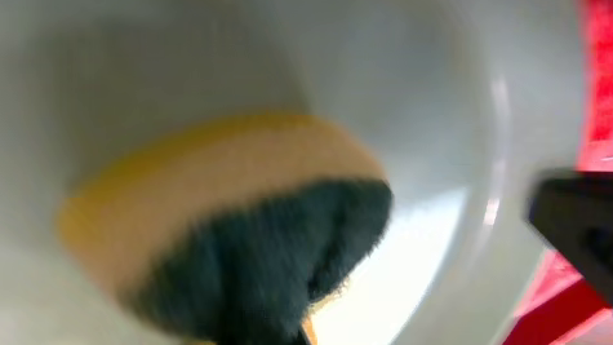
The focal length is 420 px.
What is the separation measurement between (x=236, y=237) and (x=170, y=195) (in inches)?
0.58

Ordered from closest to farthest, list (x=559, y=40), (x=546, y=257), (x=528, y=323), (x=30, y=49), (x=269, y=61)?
(x=30, y=49) < (x=269, y=61) < (x=559, y=40) < (x=546, y=257) < (x=528, y=323)

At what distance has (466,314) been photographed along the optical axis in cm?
16.5

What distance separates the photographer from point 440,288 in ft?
0.495

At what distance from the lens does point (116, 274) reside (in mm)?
77

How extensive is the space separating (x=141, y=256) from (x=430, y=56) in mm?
76

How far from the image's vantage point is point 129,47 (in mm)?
65

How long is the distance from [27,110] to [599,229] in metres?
0.135

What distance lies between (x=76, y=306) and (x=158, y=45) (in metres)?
0.052

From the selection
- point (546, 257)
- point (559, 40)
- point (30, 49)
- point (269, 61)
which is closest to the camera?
point (30, 49)

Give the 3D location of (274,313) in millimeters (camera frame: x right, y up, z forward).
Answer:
(-6, -27, 79)

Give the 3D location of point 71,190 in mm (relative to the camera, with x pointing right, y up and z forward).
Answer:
(-41, -3, 69)

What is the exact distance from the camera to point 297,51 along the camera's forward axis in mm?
80

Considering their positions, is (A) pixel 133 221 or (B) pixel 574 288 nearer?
(A) pixel 133 221

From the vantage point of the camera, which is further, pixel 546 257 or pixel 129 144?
pixel 546 257

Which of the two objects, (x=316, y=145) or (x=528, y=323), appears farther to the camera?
(x=528, y=323)

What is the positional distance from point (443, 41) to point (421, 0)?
12mm

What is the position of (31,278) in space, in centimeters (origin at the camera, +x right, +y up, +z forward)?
(-5.0, -1.9, 7.1)

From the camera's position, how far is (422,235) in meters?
0.130

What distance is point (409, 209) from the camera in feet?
0.399

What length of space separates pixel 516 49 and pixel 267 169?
7.6cm

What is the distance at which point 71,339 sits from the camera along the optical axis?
0.262 feet

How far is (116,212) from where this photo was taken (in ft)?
0.245
